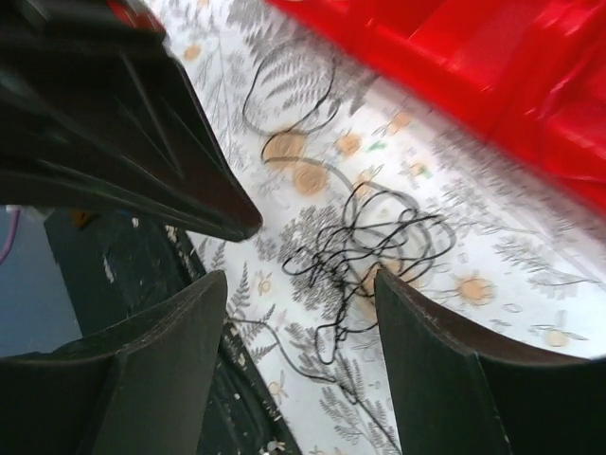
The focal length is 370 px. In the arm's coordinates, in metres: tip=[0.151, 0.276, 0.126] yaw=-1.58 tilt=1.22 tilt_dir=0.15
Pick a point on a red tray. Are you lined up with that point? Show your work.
Red tray: pixel (514, 68)
Where the gripper would land if lowered vertically: (369, 308)
Offset right in the picture ≈ 0.099 m
Offset up in the picture ≈ 0.111 m
Picture right, in the arm's axes = (cos(yaw), sin(yaw)) = (cos(-1.58), sin(-1.58)) = (-0.009, -1.000)
Picture up, in the arm's axes = (-sin(yaw), cos(yaw)) = (1.000, -0.009)
Move = offset right * picture right + offset up * picture up = 0.099 * (-0.009, -1.000) + 0.111 * (1.000, -0.009) = (0.110, -0.100) m
Target = tip + move = (0.151, 0.276) + (0.110, -0.100) = (0.261, 0.176) m
Distance to move = sqrt(0.110^2 + (-0.100)^2) = 0.149 m
Lined up (within 0.02 m)? 0.149 >= 0.02, so no
